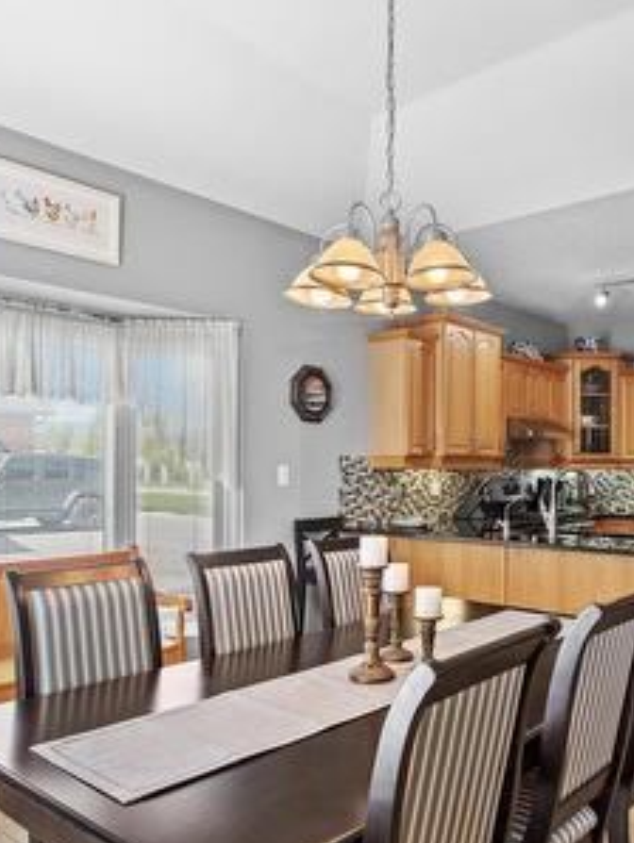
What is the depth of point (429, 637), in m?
1.933
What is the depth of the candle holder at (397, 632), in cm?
217.7
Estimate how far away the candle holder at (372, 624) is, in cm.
195.0
